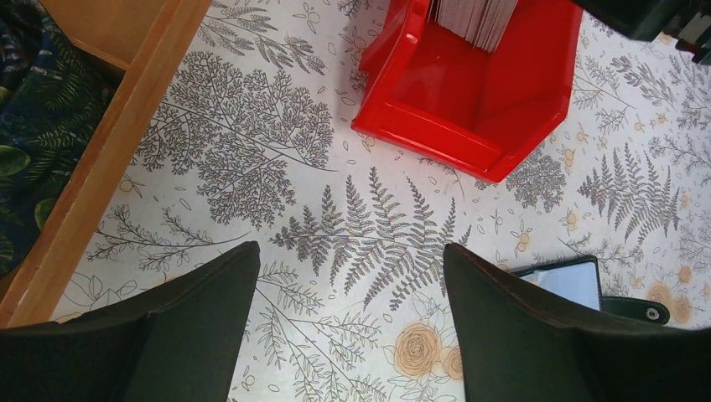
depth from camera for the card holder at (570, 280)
~0.313 m
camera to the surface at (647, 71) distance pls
~0.382 m
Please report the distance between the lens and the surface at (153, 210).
~0.210 m
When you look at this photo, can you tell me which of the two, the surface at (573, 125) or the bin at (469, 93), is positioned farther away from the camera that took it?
The surface at (573, 125)
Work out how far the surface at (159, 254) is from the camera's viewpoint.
~0.210 m
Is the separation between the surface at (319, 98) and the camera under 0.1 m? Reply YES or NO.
NO
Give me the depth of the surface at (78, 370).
~0.053 m
